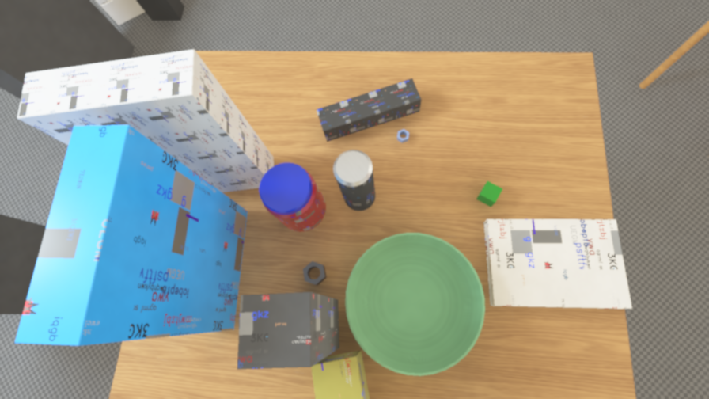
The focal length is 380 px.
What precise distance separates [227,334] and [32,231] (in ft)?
4.471

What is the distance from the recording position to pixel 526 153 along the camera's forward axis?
0.628 meters

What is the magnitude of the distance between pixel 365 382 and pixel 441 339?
124 mm

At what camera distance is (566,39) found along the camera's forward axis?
1682mm

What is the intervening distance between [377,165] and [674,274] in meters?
1.371

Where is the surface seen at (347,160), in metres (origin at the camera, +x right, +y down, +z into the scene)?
(-0.009, -0.053, 0.507)

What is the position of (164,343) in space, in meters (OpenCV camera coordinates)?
(-0.297, 0.225, 0.589)

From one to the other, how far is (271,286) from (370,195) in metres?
0.216

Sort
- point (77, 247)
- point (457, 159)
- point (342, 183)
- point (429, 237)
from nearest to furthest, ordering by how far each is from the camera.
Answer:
point (77, 247)
point (342, 183)
point (429, 237)
point (457, 159)

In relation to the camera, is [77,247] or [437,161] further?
[437,161]

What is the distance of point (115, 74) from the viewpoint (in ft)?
1.292

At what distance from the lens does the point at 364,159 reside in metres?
0.505

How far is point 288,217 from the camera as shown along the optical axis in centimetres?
52.9

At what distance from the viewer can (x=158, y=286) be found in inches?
15.51

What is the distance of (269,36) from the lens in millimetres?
1830

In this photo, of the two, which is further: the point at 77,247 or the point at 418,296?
the point at 418,296

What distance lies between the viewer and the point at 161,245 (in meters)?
0.398

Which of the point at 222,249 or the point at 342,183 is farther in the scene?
the point at 222,249

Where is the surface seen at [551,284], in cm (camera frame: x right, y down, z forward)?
(28.4, 12.3, 54.3)

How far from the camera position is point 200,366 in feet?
1.885

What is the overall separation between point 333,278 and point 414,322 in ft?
0.460

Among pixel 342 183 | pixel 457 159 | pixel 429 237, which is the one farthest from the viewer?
pixel 457 159

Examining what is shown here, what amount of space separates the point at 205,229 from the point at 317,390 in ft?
0.821
